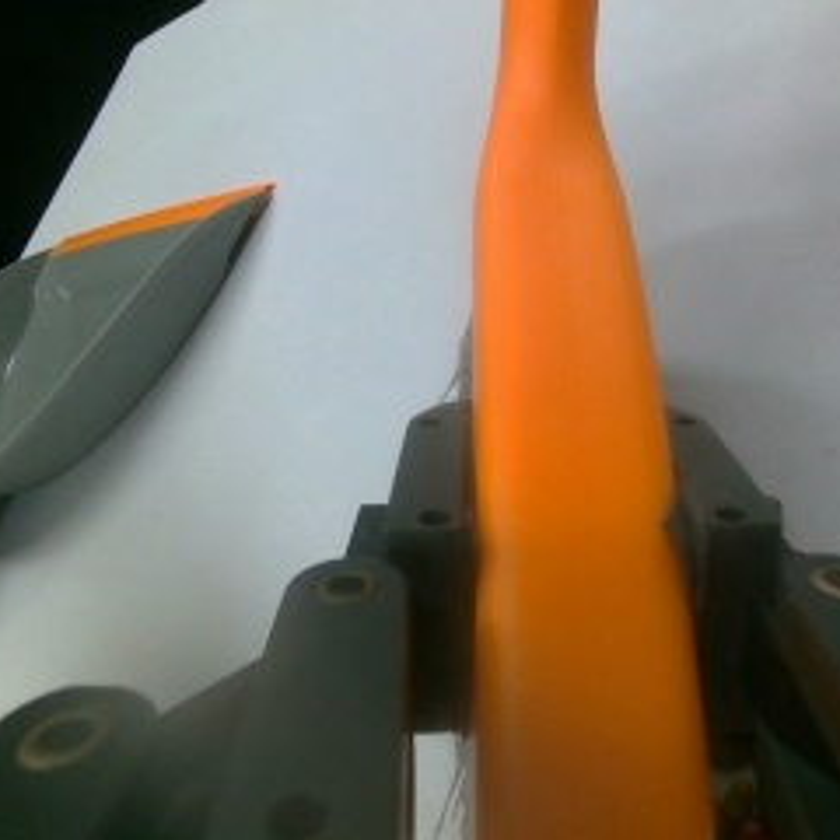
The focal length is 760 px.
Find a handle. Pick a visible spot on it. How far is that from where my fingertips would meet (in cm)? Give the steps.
Where the fingertips would meet: at (544, 476), depth ~ 11.2 cm
Handle: at (561, 351), depth ~ 8.9 cm
Forward = object depth - fingertip depth = 8.9 - 11.2 = -2.3 cm
Right of the fingertips ~ 0.0 cm
Down from the fingertips ~ -1.6 cm
Straight-line distance = sqrt(forward**2 + right**2 + down**2) = sqrt((-2.3)**2 + 0.0**2 + (-1.6)**2) = 2.8 cm
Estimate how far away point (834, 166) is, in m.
0.142
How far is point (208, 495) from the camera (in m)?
0.218
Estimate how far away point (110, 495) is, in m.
0.251
